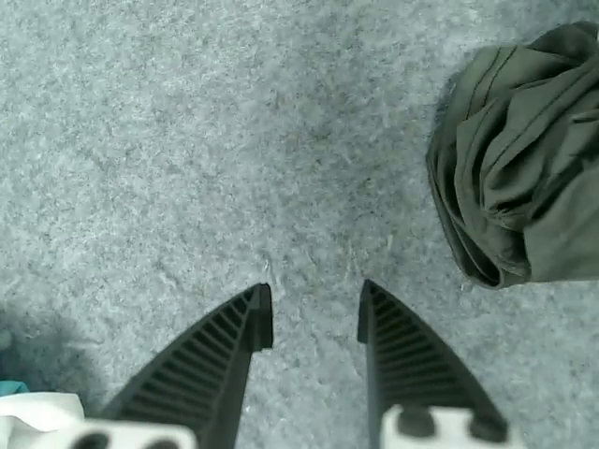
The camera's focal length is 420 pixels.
Question: In terms of distance from the camera, does the spot at pixel x=490, y=267 exceed the spot at pixel x=235, y=86? Return a boolean.
Answer: false

Question: Can you tell how far the spot at pixel x=19, y=88 is from the camera?
Answer: 25.9 centimetres

Question: In this picture, how far from the camera is the spot at pixel x=443, y=104?
Answer: 23.0 centimetres

Question: Estimate the camera's range to the spot at pixel x=148, y=109.
Answer: 24.9 centimetres

Question: What distance separates the spot at pixel x=292, y=55 from the camera?
Answer: 24.1 centimetres

Question: What depth does the camera see the spot at pixel x=28, y=64 at?
Answer: 25.9 centimetres

